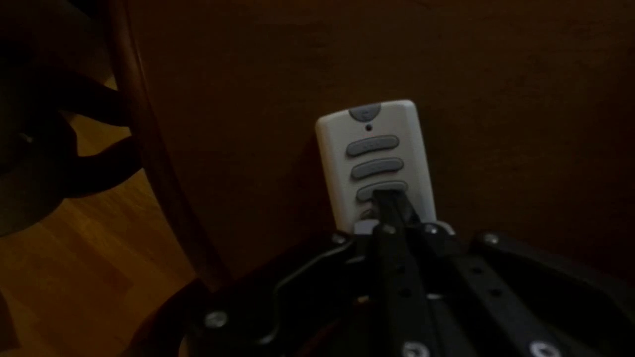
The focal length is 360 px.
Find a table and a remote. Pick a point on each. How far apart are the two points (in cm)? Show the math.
Table: pixel (248, 123), depth: about 19.5 cm
Remote: pixel (375, 157), depth: about 17.6 cm
Gap across the image: about 6.8 cm
Depth gap = 19.5 - 17.6 = 1.9 cm
Total distance = sqrt(gap across the image^2 + depth gap^2) = sqrt(6.8^2 + 1.9^2) = 7.1 cm
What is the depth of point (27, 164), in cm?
26.5
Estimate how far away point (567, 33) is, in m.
0.190
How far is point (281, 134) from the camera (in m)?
0.195
